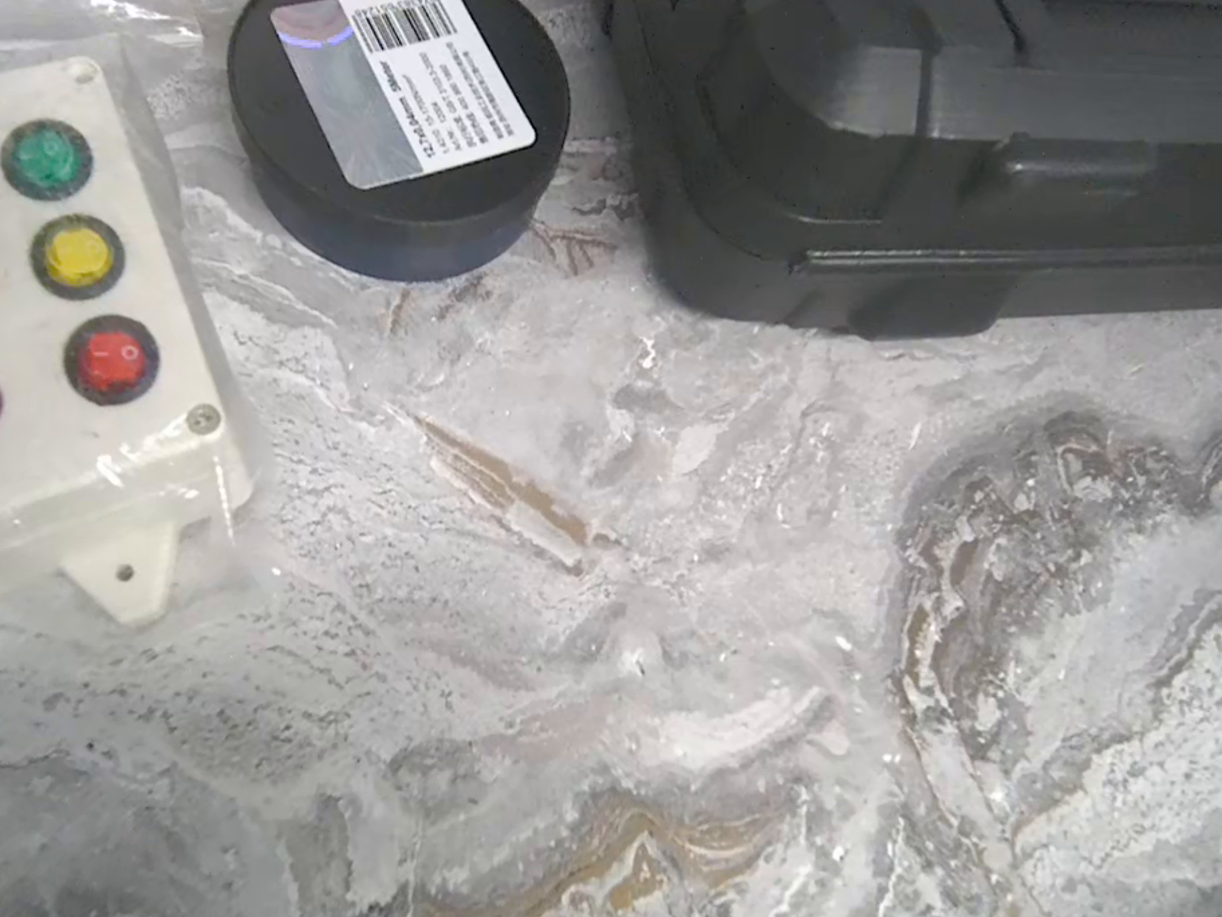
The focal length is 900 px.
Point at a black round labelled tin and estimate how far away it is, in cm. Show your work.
Pixel: (373, 65)
Endpoints: (235, 113), (568, 113)
Span in the image = 568 - 235 = 333 px
True span ~ 7.9 cm
Distance from the camera = focal length * true span / span in the image = 900 * 7.9 / 333 = 21.4 cm
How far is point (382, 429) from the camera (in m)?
0.21
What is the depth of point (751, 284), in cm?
20.9
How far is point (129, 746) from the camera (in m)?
0.18
